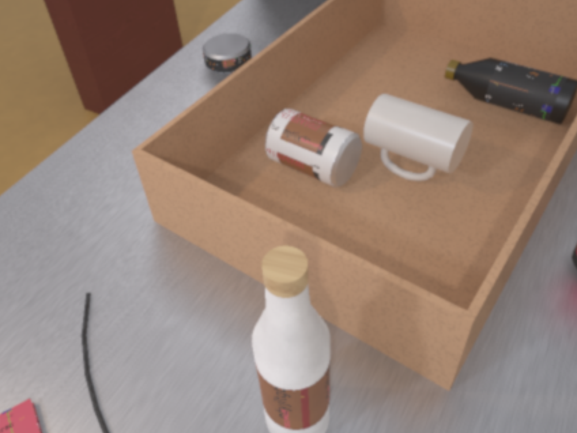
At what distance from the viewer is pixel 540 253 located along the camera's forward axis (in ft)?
2.118

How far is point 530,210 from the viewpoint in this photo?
53.0 centimetres

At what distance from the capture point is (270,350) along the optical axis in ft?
1.323

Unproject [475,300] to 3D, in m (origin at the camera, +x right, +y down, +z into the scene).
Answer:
(0.153, 0.068, 0.466)

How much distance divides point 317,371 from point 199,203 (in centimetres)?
25.4

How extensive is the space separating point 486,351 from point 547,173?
188mm

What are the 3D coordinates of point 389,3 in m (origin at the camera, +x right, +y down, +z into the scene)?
(0.182, -0.383, 0.980)

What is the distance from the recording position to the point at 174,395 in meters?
0.546

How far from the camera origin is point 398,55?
940 millimetres

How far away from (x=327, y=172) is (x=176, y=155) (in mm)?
190

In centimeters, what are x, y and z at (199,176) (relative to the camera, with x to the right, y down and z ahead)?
(-12.1, -5.4, 73.7)

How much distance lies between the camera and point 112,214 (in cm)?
71.8

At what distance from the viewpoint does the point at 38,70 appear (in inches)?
99.33

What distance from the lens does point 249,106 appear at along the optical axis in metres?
0.770

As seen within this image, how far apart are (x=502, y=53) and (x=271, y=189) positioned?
0.486 m

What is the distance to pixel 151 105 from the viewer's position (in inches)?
34.75
